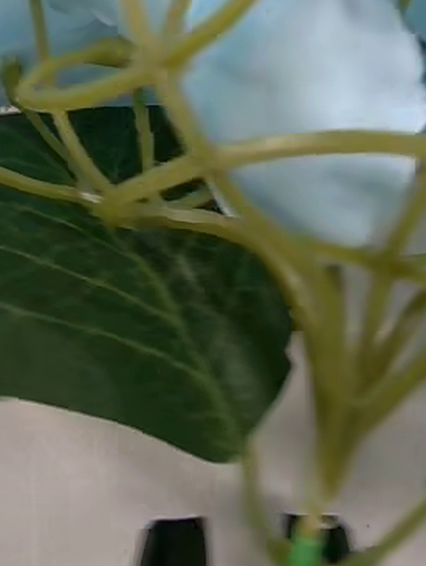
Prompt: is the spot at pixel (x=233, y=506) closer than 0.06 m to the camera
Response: no

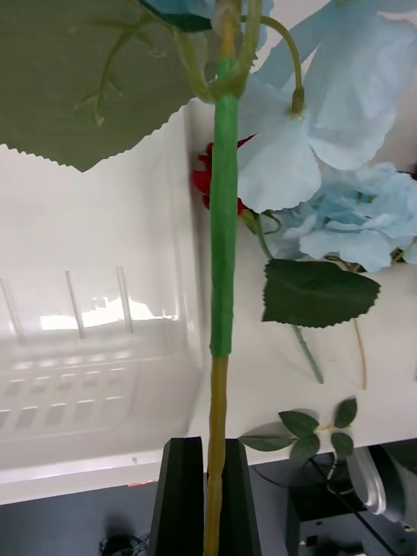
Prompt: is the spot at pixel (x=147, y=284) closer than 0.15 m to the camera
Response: no

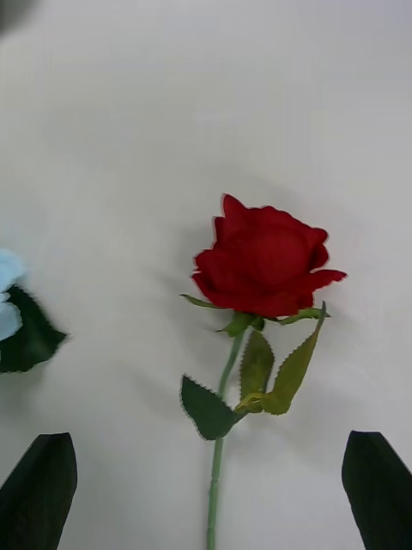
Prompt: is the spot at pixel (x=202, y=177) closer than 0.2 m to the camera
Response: no

